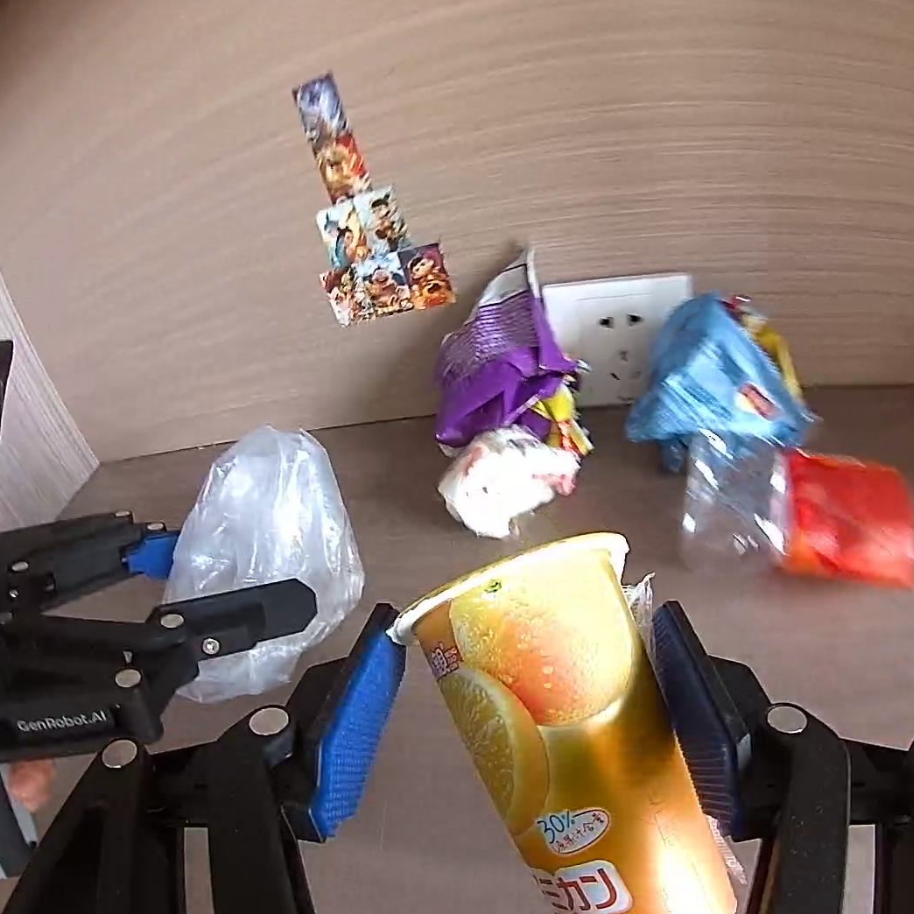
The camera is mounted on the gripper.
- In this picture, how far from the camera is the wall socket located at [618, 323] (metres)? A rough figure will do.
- 0.31 metres
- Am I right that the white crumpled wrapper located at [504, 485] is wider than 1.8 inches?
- yes
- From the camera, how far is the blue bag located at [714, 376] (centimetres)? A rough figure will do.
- 24 centimetres
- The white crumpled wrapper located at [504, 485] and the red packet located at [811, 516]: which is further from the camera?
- the white crumpled wrapper
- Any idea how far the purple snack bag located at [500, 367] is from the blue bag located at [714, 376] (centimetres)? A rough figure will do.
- 10 centimetres
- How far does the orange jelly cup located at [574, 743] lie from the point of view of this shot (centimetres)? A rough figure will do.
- 8 centimetres
